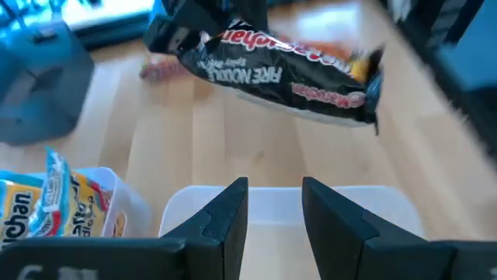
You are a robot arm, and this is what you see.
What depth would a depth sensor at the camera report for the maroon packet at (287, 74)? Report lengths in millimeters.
approximately 171 millimetres
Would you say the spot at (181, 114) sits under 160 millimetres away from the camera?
no
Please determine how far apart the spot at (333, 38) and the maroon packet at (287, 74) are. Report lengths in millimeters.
approximately 284 millimetres
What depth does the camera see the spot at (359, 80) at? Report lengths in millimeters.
approximately 157 millimetres
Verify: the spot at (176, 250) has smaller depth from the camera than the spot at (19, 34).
yes
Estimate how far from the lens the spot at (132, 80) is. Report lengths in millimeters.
approximately 441 millimetres
